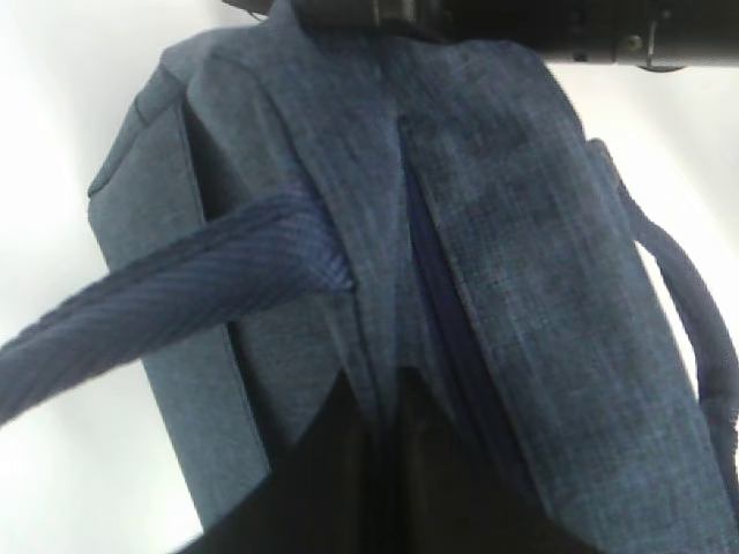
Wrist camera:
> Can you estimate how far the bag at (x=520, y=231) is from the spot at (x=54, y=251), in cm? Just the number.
20.2
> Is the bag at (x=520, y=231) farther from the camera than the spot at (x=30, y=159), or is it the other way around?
spot at (x=30, y=159)
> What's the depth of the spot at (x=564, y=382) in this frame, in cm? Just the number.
10.4
